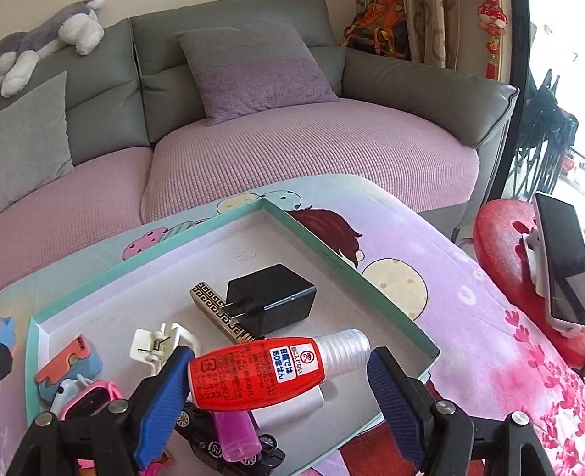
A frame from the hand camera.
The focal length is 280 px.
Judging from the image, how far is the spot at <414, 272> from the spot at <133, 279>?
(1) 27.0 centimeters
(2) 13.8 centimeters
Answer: 1
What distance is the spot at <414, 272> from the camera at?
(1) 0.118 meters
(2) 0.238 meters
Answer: 2
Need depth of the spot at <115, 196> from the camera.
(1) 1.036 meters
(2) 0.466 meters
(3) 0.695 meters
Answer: 2
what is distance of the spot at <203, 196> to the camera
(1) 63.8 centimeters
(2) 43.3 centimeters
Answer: 2
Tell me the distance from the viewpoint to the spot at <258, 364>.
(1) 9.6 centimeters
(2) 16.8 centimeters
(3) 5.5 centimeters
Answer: 1
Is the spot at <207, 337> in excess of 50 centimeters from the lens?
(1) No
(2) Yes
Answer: 1
